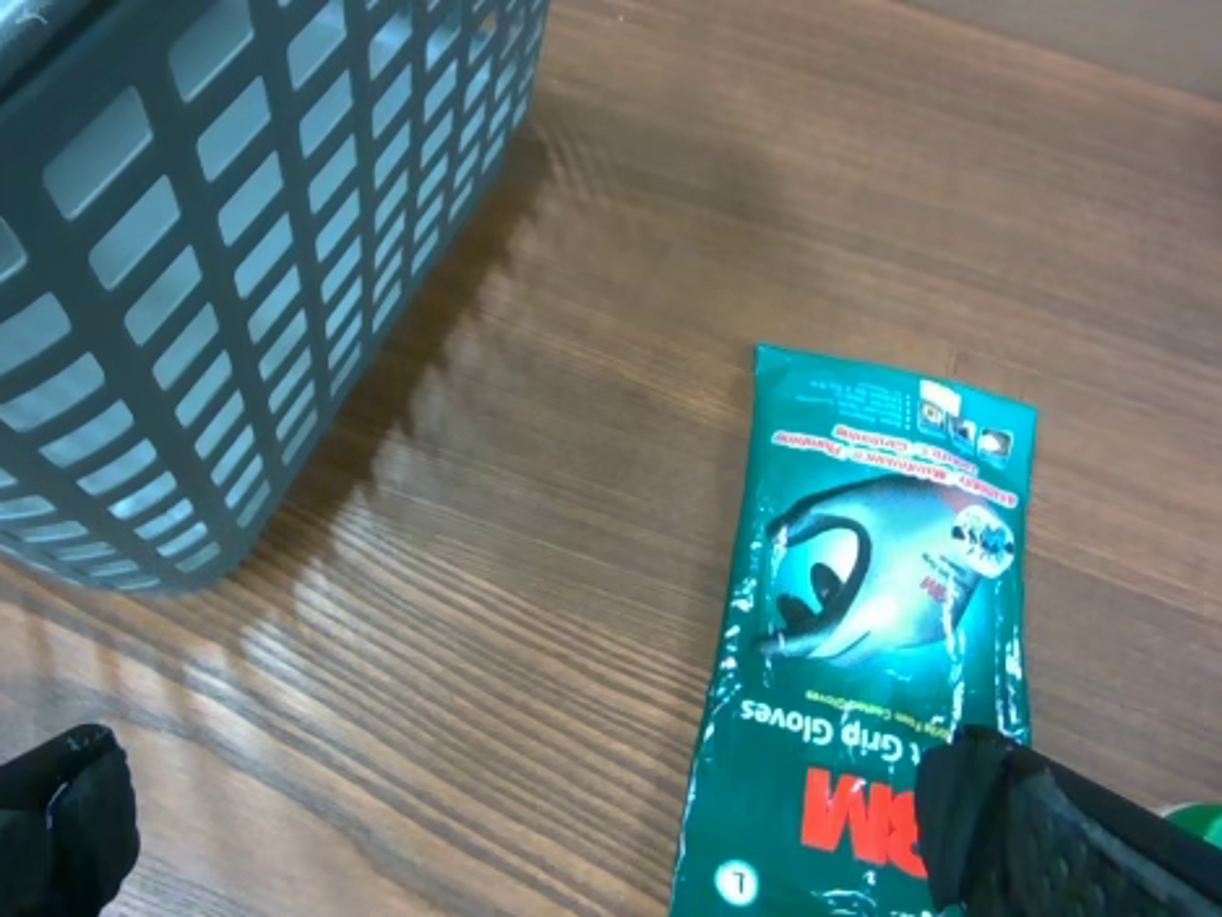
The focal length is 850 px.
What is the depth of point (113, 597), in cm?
36.0
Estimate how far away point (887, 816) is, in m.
0.32
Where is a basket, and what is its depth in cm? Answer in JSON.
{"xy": [76, 235], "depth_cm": 16.4}
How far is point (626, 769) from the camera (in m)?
0.34
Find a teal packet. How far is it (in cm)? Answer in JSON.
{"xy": [868, 649], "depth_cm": 35.4}
